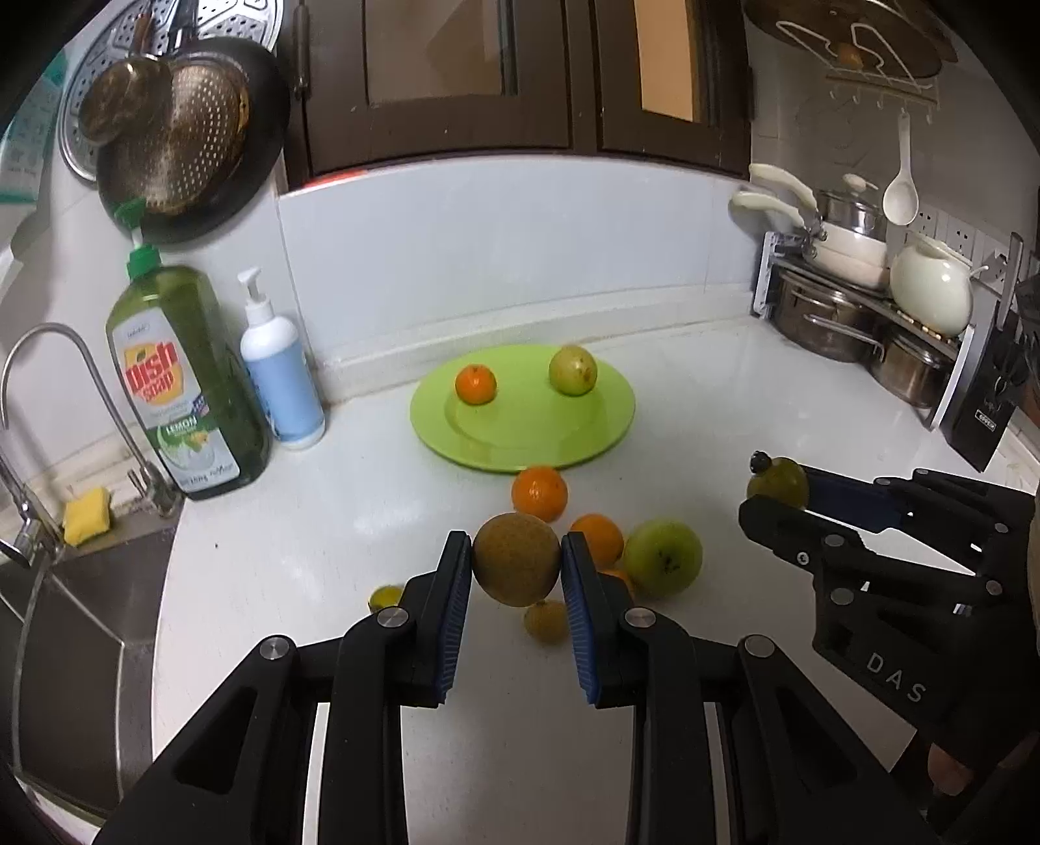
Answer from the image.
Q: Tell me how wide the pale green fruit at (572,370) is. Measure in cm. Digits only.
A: 4.9
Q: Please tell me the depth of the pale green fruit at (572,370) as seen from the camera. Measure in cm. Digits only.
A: 38.5
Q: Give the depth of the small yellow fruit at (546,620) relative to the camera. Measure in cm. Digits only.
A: 20.6
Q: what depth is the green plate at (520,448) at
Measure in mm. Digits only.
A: 348
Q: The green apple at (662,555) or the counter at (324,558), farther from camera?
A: counter
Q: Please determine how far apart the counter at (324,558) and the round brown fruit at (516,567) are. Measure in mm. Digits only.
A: 220
